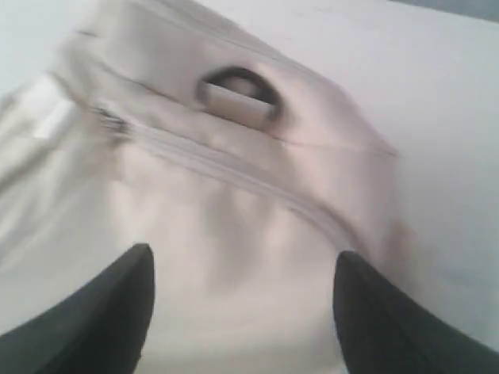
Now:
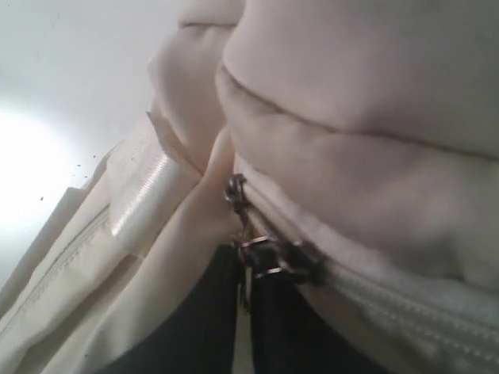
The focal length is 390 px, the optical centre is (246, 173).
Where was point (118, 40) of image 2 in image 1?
[29, 11]
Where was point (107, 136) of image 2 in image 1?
[14, 83]
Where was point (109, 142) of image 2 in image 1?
[15, 88]
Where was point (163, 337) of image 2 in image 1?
on the gripper
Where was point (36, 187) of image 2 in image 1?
out of view
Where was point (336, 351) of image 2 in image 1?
on the gripper
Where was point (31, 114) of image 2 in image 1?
out of view
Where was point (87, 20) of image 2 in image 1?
out of view
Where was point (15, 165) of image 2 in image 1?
out of view
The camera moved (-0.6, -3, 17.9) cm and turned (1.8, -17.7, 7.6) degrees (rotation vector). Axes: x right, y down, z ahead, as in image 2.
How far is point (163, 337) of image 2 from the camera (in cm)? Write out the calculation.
In image 1: it moves with the camera, so can't triangulate
Estimated depth ≈ 7.1 cm
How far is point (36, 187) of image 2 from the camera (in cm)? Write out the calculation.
In image 1: out of view, so can't triangulate
Estimated depth ≈ 37.1 cm
